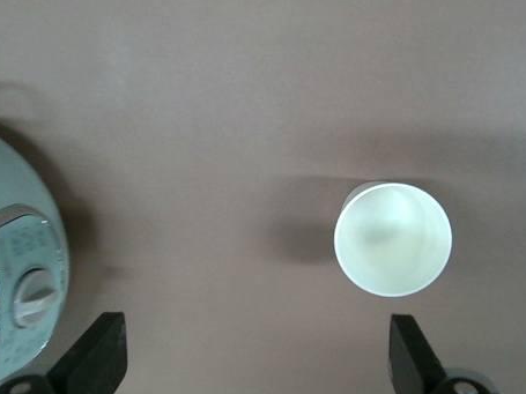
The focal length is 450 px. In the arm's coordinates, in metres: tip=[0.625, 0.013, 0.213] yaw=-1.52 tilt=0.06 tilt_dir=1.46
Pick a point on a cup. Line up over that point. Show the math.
Cup: pixel (393, 230)
Going straight down, the gripper lands at: (288, 222)
Gap right in the image: about 0.088 m
Gap up in the image: about -0.006 m
Image right, in the arm's axes = (cos(yaw), sin(yaw)) = (cos(-1.52), sin(-1.52)) = (0.051, -0.999)
Image up, in the arm's axes = (-sin(yaw), cos(yaw)) = (0.999, 0.051)
Move = gap right * image right + gap up * image up = 0.088 * (0.051, -0.999) + (-0.006) * (0.999, 0.051) = (-0.002, -0.088) m
Goal = tip + move = (0.625, 0.013) + (-0.002, -0.088) = (0.623, -0.075) m
Length of the move = sqrt((-0.002)^2 + (-0.088)^2) = 0.088 m
Lined up already (within 0.02 m)? 0.088 >= 0.02, so no
